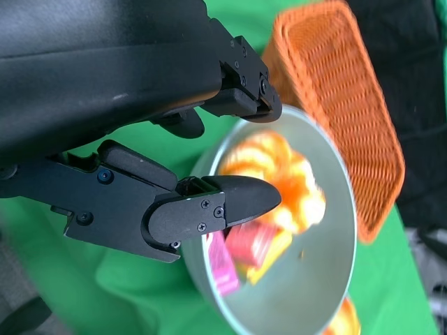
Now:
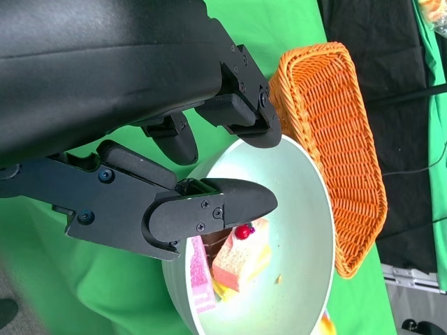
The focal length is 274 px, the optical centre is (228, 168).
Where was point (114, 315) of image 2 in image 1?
[135, 296]
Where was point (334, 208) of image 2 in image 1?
[349, 174]
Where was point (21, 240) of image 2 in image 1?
[35, 231]
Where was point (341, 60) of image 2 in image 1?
[341, 19]
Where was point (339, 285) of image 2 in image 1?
[360, 252]
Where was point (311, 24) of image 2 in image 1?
out of view
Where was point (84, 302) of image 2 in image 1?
[104, 286]
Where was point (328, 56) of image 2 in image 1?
[327, 16]
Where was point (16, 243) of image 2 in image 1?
[31, 234]
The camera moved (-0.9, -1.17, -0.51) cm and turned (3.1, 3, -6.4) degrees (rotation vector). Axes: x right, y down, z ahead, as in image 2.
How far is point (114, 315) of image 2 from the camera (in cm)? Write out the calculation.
Match in image 1: (135, 296)
Lens distortion: small
Without the rotation = (135, 296) rotated by (-3.1, -3, 6.4) degrees = (101, 305)
Shift in x = 101 − 114 = -13 px
Pixels from centre = 101 − 228 = -127 px
Depth = (focal length × move right − pixels from centre × move ahead) ÷ shift = (274 × (-0.9) − (-127) × (-0.51)) ÷ (-13) = (-246.6 − 64.77) ÷ (-13) = -311.37 ÷ (-13) = 24.0 cm
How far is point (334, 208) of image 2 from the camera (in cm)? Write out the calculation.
Match in image 1: (349, 174)
Lens distortion: small
Without the rotation = (349, 174) rotated by (-3.1, -3, 6.4) degrees = (330, 201)
Shift in y = 201 − 208 = -7 px, too small to triangulate
Depth by eye ≈ 46.7 cm
